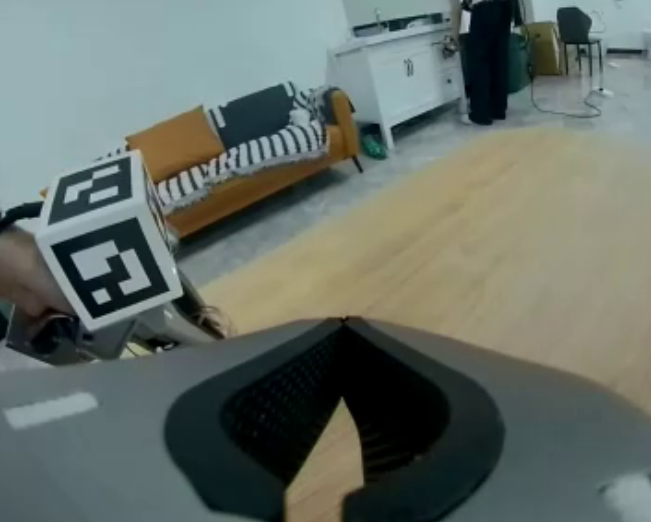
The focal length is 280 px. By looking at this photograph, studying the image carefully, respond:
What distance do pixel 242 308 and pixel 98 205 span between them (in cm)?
27.0

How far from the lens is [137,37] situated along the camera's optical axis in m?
1.165

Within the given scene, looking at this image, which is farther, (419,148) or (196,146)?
(419,148)

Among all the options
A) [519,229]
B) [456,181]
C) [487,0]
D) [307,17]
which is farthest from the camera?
[307,17]

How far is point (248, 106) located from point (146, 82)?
0.684m

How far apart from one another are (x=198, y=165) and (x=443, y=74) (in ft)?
6.312

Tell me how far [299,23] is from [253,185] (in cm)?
131.6

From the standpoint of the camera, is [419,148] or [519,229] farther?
[419,148]

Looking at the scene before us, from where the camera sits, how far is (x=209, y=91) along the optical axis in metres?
1.523

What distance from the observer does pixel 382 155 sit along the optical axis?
174.2cm

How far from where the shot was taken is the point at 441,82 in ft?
5.719

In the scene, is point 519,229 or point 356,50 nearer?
point 519,229

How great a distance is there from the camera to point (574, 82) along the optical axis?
181.6cm

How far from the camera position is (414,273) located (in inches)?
13.11

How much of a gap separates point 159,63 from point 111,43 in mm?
340

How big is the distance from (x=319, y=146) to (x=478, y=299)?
49.93 inches

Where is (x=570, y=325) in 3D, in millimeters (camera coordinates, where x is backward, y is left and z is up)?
(-213, -222, -76)

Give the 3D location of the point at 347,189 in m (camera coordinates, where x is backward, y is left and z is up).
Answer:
(-1.541, -0.125, 0.404)

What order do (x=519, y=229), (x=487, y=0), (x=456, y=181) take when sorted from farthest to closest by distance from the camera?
(x=487, y=0) → (x=456, y=181) → (x=519, y=229)

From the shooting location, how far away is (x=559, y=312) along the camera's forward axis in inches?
8.92

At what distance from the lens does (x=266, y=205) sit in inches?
65.76

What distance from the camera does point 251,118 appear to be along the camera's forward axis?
1.650 m

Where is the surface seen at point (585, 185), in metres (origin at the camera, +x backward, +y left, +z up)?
(-0.317, -0.401, 0.088)
